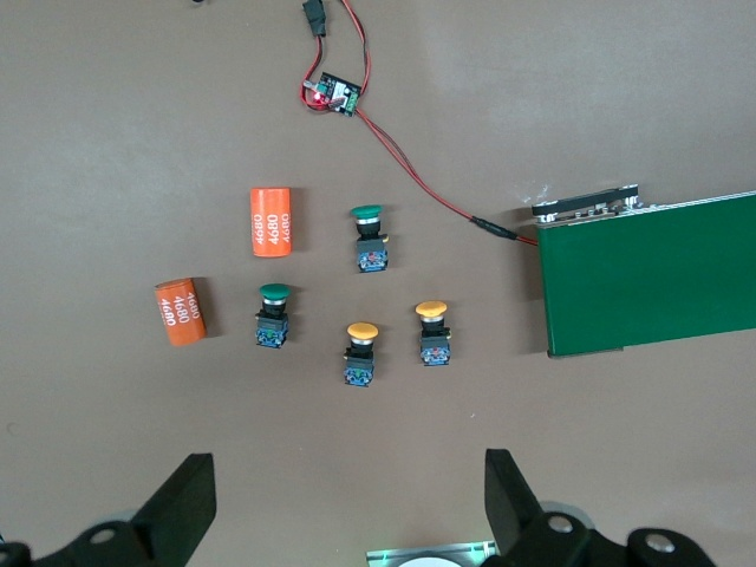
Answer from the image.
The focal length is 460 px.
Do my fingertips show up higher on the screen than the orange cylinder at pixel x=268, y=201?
No.
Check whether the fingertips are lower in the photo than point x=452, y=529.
No.
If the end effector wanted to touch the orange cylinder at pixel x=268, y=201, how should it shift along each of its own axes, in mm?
Estimate: 123 millimeters left, 131 millimeters up and 384 millimeters forward.
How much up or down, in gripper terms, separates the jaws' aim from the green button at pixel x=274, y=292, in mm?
Looks like 21 millimeters up.
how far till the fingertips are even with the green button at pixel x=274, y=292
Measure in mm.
Around 416 millimeters to go.
